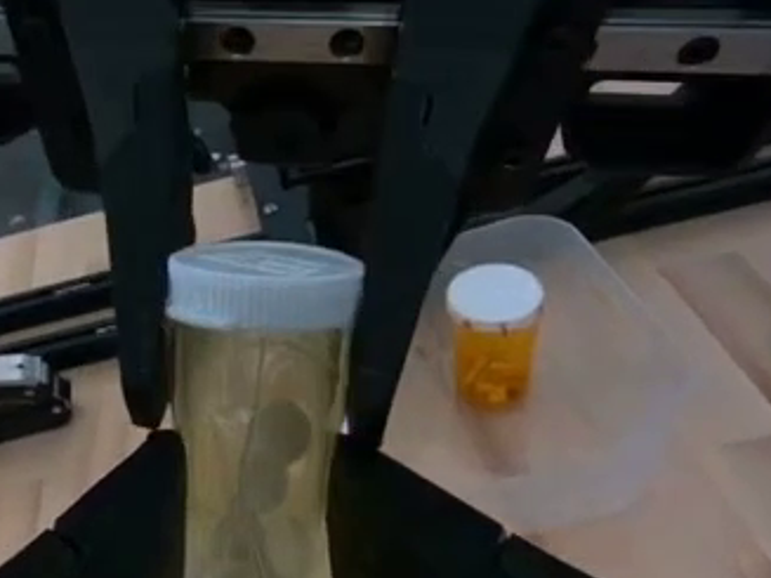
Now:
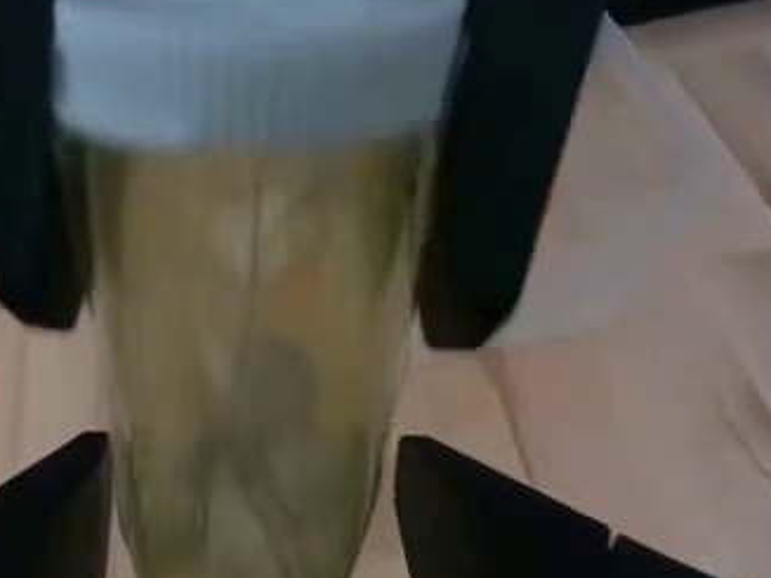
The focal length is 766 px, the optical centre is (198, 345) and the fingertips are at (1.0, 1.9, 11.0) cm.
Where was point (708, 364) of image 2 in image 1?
[728, 546]
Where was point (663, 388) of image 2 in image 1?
[687, 566]
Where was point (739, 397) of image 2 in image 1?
[758, 572]
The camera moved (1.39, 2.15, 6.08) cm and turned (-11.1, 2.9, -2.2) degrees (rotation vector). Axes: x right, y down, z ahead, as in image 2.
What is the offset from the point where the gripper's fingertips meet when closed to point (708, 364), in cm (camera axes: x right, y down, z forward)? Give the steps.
Same point in image 1: (728, 546)
Lens distortion: small
Without the rotation = (728, 546) rotated by (11.1, -2.9, 2.2) degrees = (652, 407)
Shift in x = 652 − 708 = -56 px
Pixels from centre = 652 − 198 = 454 px
Depth = (focal length × move right − pixels from centre × move ahead) ÷ shift = (766 × 1.39 − 454 × 6.08) ÷ (-56) = (1064.74 − 2760.32) ÷ (-56) = -1695.58 ÷ (-56) = 30.3 cm
Right of the camera ≈ 20.4 cm
Down from the camera ≈ 0.8 cm
From the fingertips = (right, down, depth) − fingertips = (20.4, 0.8, 30.3) − (1.0, 1.9, 11.0) = (19.4, -1.1, 19.3) cm
Would the fingertips close on that exact spot? no
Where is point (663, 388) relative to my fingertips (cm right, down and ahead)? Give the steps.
Same point in image 1: (687, 566)
Lens distortion: small
Without the rotation = (687, 566) rotated by (11.1, -2.9, 2.2) degrees = (612, 424)
Shift in x = 612 − 663 = -51 px
Pixels from centre = 612 − 198 = 414 px
Depth = (focal length × move right − pixels from centre × move ahead) ÷ shift = (766 × 1.39 − 414 × 6.08) ÷ (-51) = (1064.74 − 2517.12) ÷ (-51) = -1452.38 ÷ (-51) = 28.5 cm
Right of the camera = (x − centre x) × depth ÷ focal length = (663 − 198) × 28.5 ÷ 766 = 17.3 cm
Down from the camera = (y − centre y) × depth ÷ focal length = (388 − 345) × 28.5 ÷ 766 = 1.6 cm
From the fingertips = (right, down, depth) − fingertips = (17.3, 1.6, 28.5) − (1.0, 1.9, 11.0) = (16.3, -0.3, 17.5) cm
Would the fingertips close on that exact spot? no
